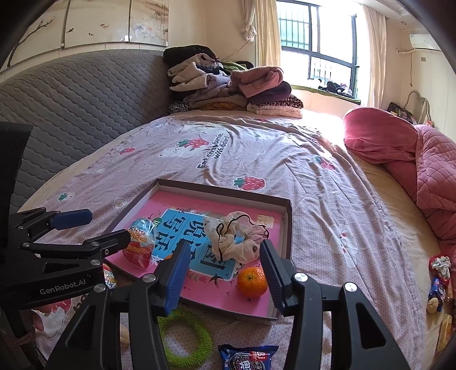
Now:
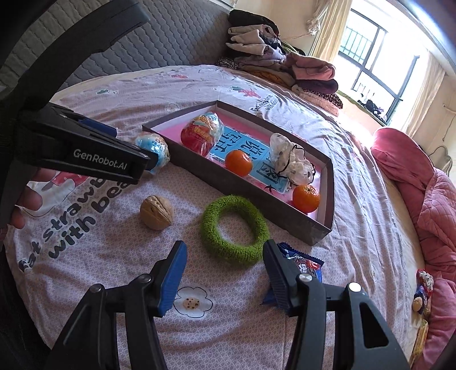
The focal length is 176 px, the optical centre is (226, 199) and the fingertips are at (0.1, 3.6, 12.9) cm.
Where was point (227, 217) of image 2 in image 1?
[173, 327]
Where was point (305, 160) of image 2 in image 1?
[252, 225]
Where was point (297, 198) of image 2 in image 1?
[241, 288]
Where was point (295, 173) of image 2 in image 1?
[240, 251]
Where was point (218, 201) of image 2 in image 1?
[159, 320]
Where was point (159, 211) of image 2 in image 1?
[119, 338]
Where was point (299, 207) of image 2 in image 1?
[245, 296]
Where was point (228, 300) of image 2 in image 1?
out of view
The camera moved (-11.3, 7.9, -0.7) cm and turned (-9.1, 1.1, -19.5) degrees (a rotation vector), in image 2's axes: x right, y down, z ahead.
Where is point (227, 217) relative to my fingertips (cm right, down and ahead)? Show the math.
In image 1: (173, 327)
Lens distortion: too large to triangulate
Estimated depth ≈ 19.3 cm
Right of the camera ≈ 0.2 cm
Down from the camera ≈ 2.1 cm
Offset = (right, down, depth) − fingertips = (0.2, 2.1, 19.3) − (0.1, 3.6, 12.9) = (0.1, -1.5, 6.4) cm
If I closed now, would that point be between the fingertips? no
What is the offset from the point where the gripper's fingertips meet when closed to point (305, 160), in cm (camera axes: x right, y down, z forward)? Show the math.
In image 1: (252, 225)
Lens distortion: too large to triangulate
Estimated depth ≈ 27.7 cm
Right of the camera ≈ 13.7 cm
Down from the camera ≈ -6.7 cm
Offset = (right, down, depth) − fingertips = (13.7, -6.7, 27.7) − (0.1, 3.6, 12.9) = (13.6, -10.3, 14.8) cm
If I closed now, would that point be between the fingertips? no
